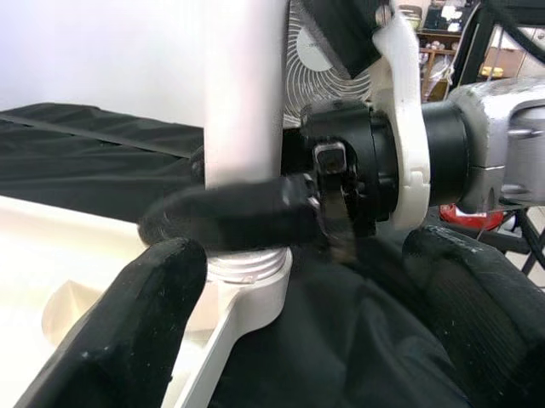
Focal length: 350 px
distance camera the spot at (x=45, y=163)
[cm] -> 36 cm
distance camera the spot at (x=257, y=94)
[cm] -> 15 cm
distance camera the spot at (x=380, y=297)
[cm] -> 23 cm
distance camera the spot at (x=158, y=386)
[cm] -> 7 cm
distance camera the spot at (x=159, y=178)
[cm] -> 34 cm
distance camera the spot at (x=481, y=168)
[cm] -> 13 cm
